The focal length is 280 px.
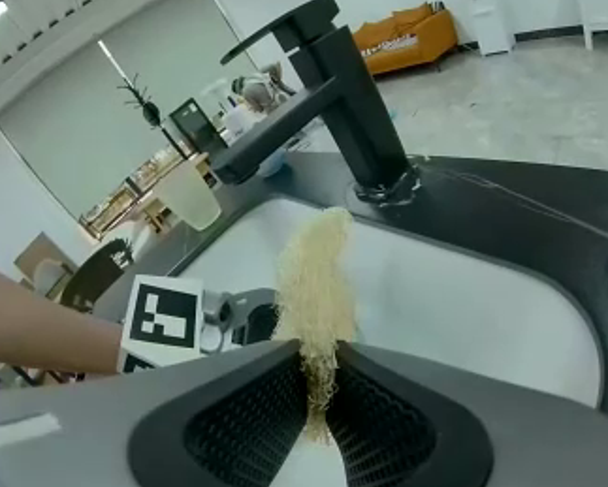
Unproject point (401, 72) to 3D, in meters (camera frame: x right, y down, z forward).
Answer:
(1.179, -2.056, 2.932)

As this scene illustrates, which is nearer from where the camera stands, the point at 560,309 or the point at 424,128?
the point at 560,309

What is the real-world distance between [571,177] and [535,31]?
124.60 inches

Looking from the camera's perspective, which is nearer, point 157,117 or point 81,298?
point 81,298

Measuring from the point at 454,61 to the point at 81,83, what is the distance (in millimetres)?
4566

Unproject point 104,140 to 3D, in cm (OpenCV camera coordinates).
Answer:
(-267.3, -128.8, 320.9)

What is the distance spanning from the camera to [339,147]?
24.5 cm

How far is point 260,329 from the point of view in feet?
1.01

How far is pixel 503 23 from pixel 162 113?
417.4 cm

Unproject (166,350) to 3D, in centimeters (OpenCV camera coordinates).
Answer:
(-10.5, 8.4, 20.6)

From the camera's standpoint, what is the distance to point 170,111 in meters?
3.50

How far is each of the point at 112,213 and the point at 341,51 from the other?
13.725ft

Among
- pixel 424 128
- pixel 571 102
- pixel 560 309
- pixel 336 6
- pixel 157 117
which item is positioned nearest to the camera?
pixel 560 309

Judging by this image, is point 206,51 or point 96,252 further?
point 206,51

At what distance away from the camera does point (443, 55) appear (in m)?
2.60

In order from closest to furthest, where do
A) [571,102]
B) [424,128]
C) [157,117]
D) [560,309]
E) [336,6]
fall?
1. [560,309]
2. [336,6]
3. [571,102]
4. [424,128]
5. [157,117]

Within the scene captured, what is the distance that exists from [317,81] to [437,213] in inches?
5.63

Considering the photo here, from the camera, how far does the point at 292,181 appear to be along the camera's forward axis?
16.22 inches

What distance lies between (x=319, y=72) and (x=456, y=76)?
2769mm

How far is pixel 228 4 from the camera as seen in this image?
3.25 metres

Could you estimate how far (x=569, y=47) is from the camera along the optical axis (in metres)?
1.42

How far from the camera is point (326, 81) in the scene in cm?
19.1

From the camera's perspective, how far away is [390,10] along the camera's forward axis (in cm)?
264.3
